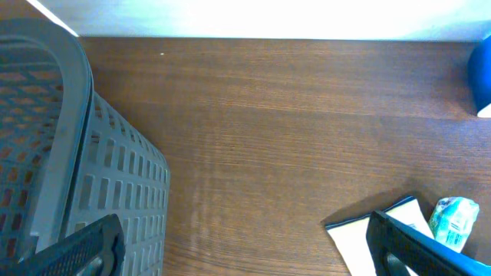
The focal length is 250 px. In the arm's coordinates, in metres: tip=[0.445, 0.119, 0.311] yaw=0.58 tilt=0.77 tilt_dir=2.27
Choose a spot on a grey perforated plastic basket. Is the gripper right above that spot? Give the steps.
Grey perforated plastic basket: pixel (51, 106)
Spot straight below the gripper: (268, 219)
Gap right in the picture: about -0.306 m
Gap up in the picture: about 0.153 m
Picture right, in the arm's axes = (cos(yaw), sin(yaw)) = (cos(0.58), sin(0.58)) = (0.836, 0.548)
Picture up, in the arm's axes = (-sin(yaw), cos(yaw)) = (-0.548, 0.836)
Move = gap right * picture right + gap up * picture up = -0.306 * (0.836, 0.548) + 0.153 * (-0.548, 0.836) = (-0.340, -0.040) m
Goal = tip + move = (0.445, 0.119) + (-0.340, -0.040) = (0.105, 0.079) m
Distance to move = sqrt((-0.340)^2 + (-0.040)^2) = 0.342 m
Lined up (within 0.02 m)? 0.342 >= 0.02, so no
